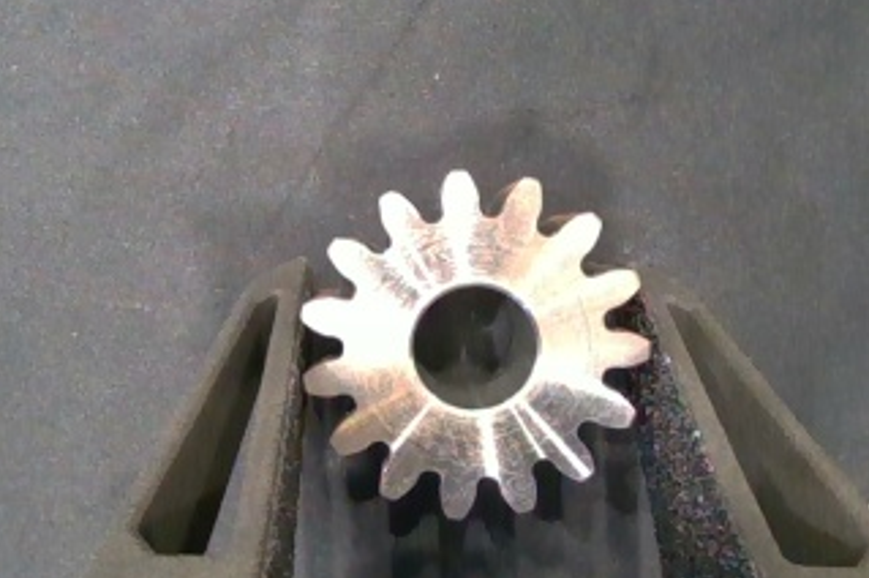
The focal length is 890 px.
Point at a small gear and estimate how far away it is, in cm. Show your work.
Pixel: (483, 347)
Opposite edges: (470, 175), (482, 480)
Size in pixels = sqrt((482 - 470)**2 + (480 - 175)**2) = 305 px
True size ~ 4.0 cm
Distance from the camera = focal length * true size / size in pixels = 890 * 4.0 / 305 = 11.7 cm
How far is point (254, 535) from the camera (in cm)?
7.7
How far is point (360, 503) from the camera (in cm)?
13.4
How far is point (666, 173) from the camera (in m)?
0.129
